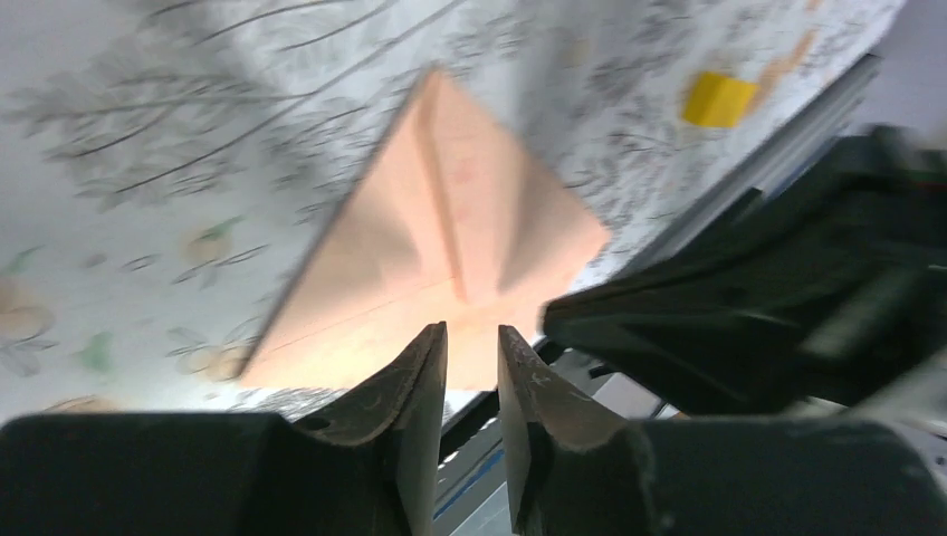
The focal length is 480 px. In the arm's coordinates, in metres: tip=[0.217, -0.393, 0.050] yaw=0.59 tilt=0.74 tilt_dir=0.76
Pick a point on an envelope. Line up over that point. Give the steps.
Envelope: at (461, 240)
Going straight down, the gripper lands at: (399, 271)
Error right in the picture ≈ 0.029 m
Error up in the picture ≈ -0.001 m
Picture right, in the arm's axes = (cos(yaw), sin(yaw)) = (cos(0.59), sin(0.59)) = (0.831, 0.556)
Picture up, in the arm's axes = (-sin(yaw), cos(yaw)) = (-0.556, 0.831)
Move = error right × picture right + error up × picture up = 0.029 × (0.831, 0.556) + (-0.001) × (-0.556, 0.831) = (0.025, 0.015) m
New position = tip + move = (0.217, -0.393) + (0.025, 0.015) = (0.242, -0.378) m
Distance to move = √(0.025² + 0.015²) = 0.029 m
Lined up before moving (within 0.02 m)? 0.029 ≥ 0.02, so no
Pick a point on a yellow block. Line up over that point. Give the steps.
Yellow block: at (721, 94)
Going straight down, the gripper lands at: (399, 271)
Error right in the picture ≈ 0.187 m
Error up in the picture ≈ 0.017 m
Picture right, in the arm's axes = (cos(yaw), sin(yaw)) = (cos(0.59), sin(0.59)) = (0.831, 0.556)
Picture up, in the arm's axes = (-sin(yaw), cos(yaw)) = (-0.556, 0.831)
Move = error right × picture right + error up × picture up = 0.187 × (0.831, 0.556) + 0.017 × (-0.556, 0.831) = (0.146, 0.118) m
New position = tip + move = (0.217, -0.393) + (0.146, 0.118) = (0.363, -0.275) m
Distance to move = √(0.146² + 0.118²) = 0.188 m
Lined up before moving (within 0.02 m)? 0.188 ≥ 0.02, so no
